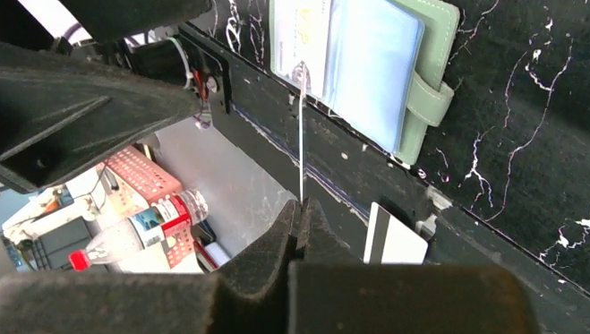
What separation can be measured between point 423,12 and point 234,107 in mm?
291

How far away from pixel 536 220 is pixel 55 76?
23.1 cm

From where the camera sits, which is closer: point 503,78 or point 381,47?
point 503,78

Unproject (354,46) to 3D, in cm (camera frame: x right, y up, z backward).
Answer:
(3.8, 7.6, -24.2)

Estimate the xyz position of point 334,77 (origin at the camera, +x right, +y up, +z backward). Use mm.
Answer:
(28, 64, -275)

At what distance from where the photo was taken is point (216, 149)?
56.5 centimetres

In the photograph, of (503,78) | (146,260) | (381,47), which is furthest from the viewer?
(146,260)

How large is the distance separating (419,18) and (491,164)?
89 mm

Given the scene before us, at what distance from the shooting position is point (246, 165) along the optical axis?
0.493 meters

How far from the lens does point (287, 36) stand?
0.294 metres

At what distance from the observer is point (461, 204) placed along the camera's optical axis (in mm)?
236

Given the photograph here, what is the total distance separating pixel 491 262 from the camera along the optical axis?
238 millimetres

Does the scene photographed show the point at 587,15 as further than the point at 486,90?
No

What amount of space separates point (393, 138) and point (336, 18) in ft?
0.284

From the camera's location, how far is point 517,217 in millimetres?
207

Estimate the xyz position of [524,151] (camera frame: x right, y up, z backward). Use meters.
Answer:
(0.117, 0.008, -0.189)

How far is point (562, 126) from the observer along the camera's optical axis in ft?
0.557

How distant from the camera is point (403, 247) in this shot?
0.292m

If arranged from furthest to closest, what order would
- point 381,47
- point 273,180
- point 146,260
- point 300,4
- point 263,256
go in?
1. point 146,260
2. point 273,180
3. point 300,4
4. point 381,47
5. point 263,256

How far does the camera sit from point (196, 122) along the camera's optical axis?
0.579 m

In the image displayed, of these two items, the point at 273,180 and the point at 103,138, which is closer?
the point at 103,138

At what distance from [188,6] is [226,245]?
0.565 metres
